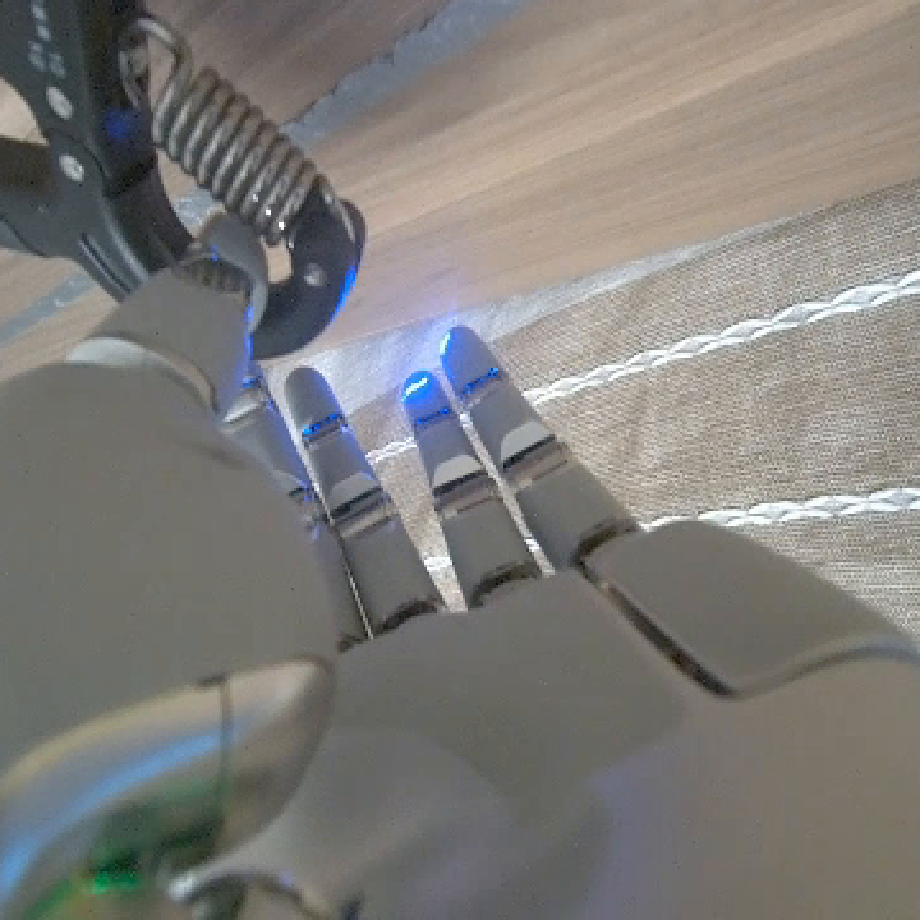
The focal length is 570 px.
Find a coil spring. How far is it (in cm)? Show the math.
Location: (244, 157)
Opposite edges: (180, 164), (245, 94)
Size in pixels = √((245 - 180)² + (164 - 94)²) = 96 px
Actual size ≈ 1.5 cm
Distance from the camera = focal length × actual size / size in pixels = 570 × 1.5 / 96 = 8.9 cm
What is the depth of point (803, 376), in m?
0.341
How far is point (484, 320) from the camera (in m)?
0.477
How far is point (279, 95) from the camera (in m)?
0.207
